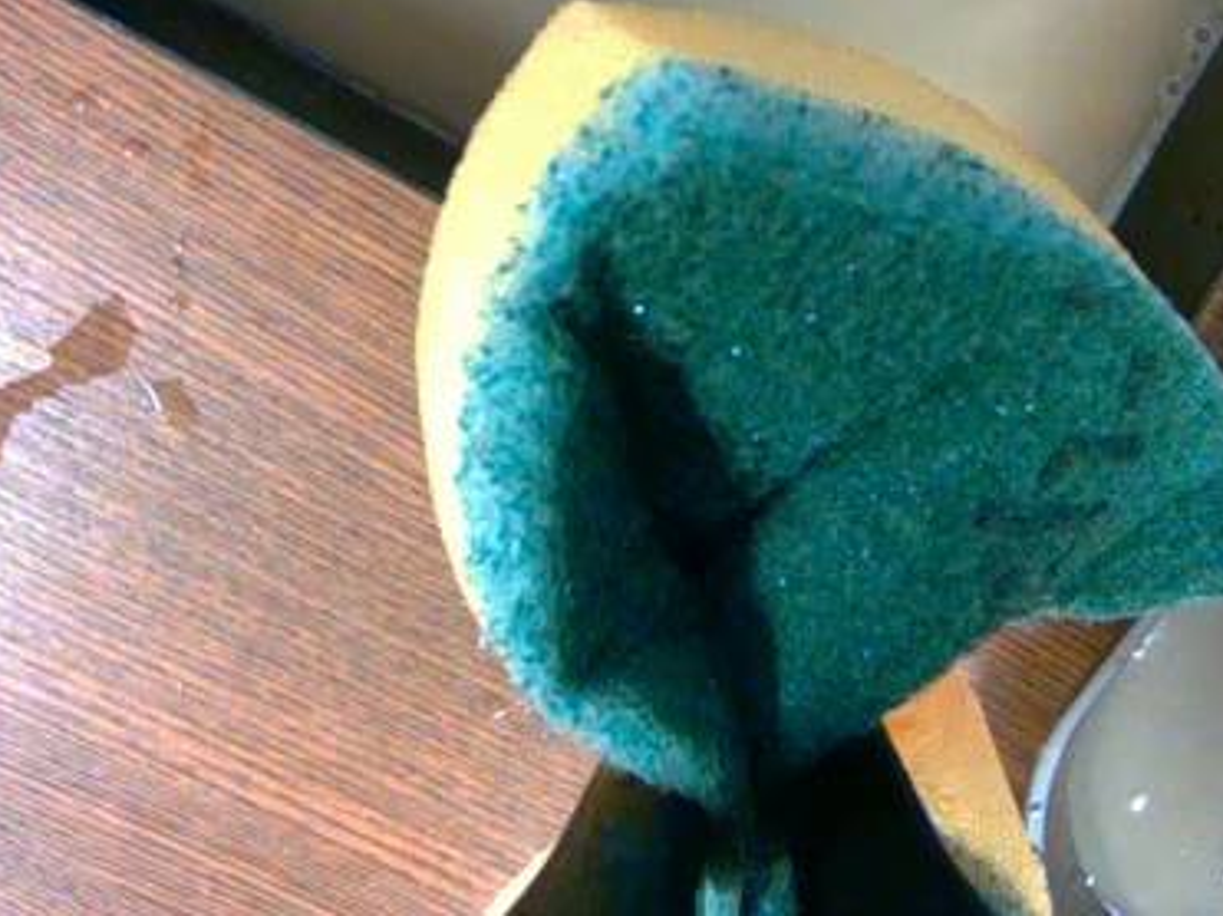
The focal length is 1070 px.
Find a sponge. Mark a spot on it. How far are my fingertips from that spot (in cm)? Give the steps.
Where the fingertips would meet: at (749, 705), depth ≈ 9.5 cm
Sponge: at (835, 426), depth ≈ 7.1 cm
Ahead = object depth − fingertip depth = 7.1 − 9.5 = -2.4 cm
Right of the fingertips ≈ 0.6 cm
Down from the fingertips ≈ -2.7 cm
Distance = √(ahead² + right² + down²) = √((-2.4)² + 0.6² + (-2.7)²) = 3.7 cm
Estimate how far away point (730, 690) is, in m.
0.074
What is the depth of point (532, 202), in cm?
6.3
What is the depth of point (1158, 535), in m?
0.076
